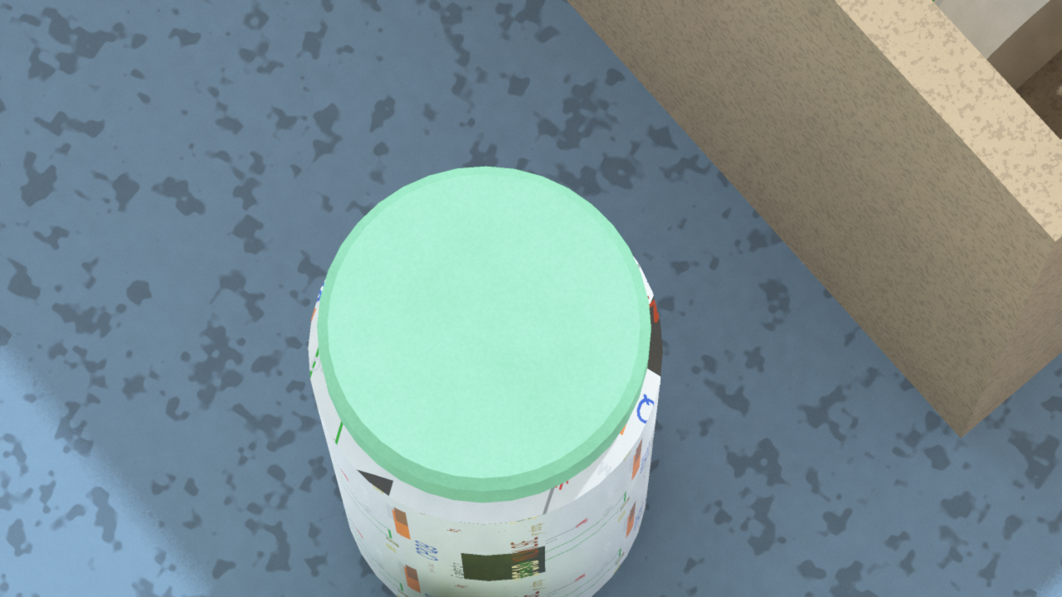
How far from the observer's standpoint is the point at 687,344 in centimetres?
88.1

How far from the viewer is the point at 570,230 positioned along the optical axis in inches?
28.81

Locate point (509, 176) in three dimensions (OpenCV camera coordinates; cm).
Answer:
(-0.4, -2.2, 73.4)

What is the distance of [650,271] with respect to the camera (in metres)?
0.885

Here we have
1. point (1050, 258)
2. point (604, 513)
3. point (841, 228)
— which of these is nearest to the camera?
point (1050, 258)

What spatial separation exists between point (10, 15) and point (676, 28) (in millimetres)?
160

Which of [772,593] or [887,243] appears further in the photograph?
[772,593]

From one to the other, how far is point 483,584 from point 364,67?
0.474 ft

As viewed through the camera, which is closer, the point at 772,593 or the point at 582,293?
the point at 582,293

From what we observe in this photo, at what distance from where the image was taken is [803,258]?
88.1 cm

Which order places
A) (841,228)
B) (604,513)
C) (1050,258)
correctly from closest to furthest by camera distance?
(1050,258) < (604,513) < (841,228)

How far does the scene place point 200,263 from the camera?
885 millimetres

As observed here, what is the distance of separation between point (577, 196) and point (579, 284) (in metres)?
0.017

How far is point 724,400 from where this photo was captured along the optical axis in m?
0.878

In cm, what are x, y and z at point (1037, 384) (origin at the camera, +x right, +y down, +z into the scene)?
(11.0, 1.9, 87.8)

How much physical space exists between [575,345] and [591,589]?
13.5 cm

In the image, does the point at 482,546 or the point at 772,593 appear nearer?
the point at 482,546

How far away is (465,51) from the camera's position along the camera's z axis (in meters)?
0.897

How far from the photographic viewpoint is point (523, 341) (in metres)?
0.727

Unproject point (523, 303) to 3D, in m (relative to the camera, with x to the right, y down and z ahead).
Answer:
(-0.001, 0.001, 0.729)

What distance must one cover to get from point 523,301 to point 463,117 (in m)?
0.170

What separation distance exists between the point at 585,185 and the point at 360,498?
5.47 inches

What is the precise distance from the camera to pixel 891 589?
2.846 ft
